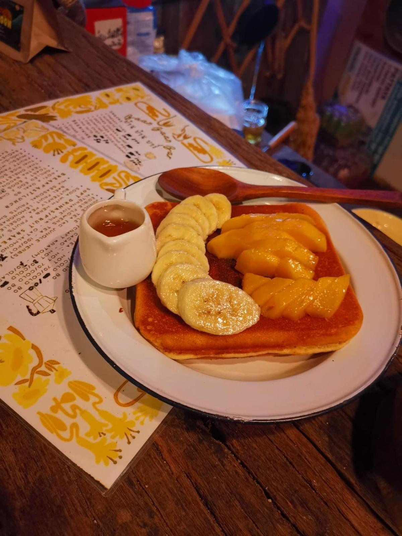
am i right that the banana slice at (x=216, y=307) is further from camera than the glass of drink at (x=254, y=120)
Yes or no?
no
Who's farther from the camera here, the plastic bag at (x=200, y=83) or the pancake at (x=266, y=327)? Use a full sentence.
Between the pancake at (x=266, y=327) and the plastic bag at (x=200, y=83), the one that lies farther from the camera is the plastic bag.
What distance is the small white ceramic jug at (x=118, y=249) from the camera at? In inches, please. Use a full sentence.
Seen from the camera, the small white ceramic jug at (x=118, y=249) lies at a depth of 10.9 in.
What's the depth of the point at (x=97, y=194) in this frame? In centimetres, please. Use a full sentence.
From where the picture was taken, the point at (x=97, y=194) is about 40.3 cm away.
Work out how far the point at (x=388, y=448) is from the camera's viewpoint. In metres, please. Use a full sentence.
The camera is separated from the point at (x=388, y=448) by 0.266 m.
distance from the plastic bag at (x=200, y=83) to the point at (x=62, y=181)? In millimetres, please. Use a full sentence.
Taking depth into account, the plastic bag at (x=200, y=83) and the point at (x=62, y=181) are 468 mm apart.
